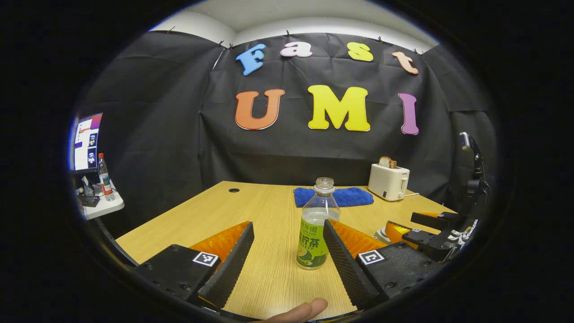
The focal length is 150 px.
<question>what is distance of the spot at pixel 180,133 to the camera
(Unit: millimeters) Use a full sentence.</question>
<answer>The estimated depth of the spot at pixel 180,133 from the camera is 567 millimeters.</answer>
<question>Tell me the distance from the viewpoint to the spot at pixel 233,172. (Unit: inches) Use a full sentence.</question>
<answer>Along the camera's viewing axis, the spot at pixel 233,172 is 28.3 inches out.</answer>
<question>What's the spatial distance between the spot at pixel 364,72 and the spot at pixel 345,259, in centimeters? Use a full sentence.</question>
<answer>The actual distance between the spot at pixel 364,72 and the spot at pixel 345,259 is close to 92.6 centimeters.</answer>
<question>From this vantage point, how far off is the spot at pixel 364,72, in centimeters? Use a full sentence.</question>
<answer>The depth of the spot at pixel 364,72 is 55.8 centimeters.</answer>
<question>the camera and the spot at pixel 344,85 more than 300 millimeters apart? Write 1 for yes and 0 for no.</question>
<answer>1</answer>
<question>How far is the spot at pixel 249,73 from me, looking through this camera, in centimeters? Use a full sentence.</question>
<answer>From where the picture was taken, the spot at pixel 249,73 is about 65.5 centimeters away.</answer>
